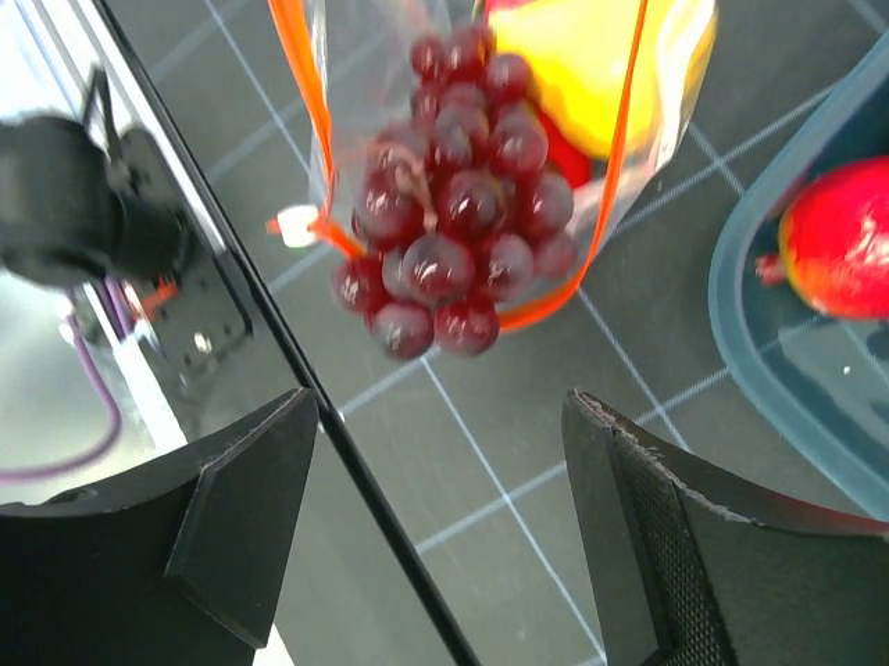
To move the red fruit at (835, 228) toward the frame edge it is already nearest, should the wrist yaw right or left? Left.
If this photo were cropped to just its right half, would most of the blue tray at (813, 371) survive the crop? Yes.
